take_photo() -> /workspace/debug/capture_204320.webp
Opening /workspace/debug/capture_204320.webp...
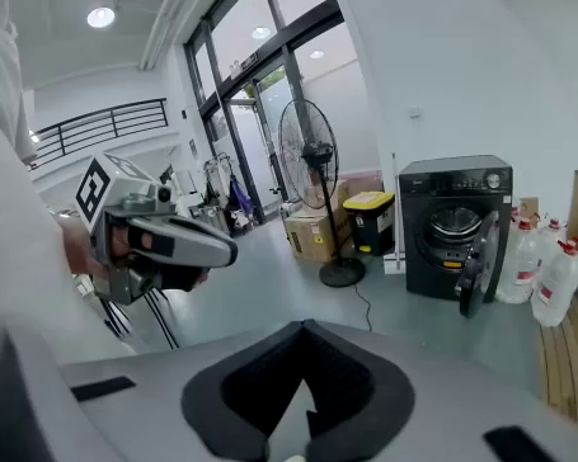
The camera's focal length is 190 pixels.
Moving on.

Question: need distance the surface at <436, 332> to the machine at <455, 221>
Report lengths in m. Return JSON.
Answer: {"result_m": 0.75}

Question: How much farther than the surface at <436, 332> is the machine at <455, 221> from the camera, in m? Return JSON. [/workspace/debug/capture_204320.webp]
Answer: {"result_m": 0.21}

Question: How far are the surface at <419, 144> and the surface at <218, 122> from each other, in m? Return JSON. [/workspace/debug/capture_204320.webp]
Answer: {"result_m": 3.53}

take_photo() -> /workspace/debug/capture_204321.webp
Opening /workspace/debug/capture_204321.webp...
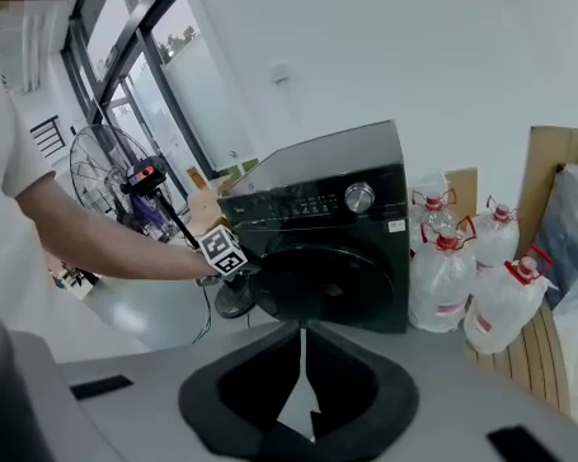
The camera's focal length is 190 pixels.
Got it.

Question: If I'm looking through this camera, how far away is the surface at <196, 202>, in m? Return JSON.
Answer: {"result_m": 1.67}

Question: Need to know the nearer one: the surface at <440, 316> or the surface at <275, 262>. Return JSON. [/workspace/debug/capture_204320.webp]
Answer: {"result": "surface at <440, 316>"}

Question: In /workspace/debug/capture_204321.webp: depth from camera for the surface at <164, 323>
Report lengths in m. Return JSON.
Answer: {"result_m": 1.51}

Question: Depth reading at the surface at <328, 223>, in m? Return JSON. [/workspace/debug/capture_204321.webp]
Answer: {"result_m": 0.49}

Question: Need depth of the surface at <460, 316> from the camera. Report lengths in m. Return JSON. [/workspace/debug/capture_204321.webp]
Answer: {"result_m": 0.61}

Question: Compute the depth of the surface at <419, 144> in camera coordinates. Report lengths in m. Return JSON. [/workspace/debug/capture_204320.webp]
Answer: {"result_m": 1.31}

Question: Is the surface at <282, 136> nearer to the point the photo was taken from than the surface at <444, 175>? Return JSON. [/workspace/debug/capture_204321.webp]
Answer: {"result": false}

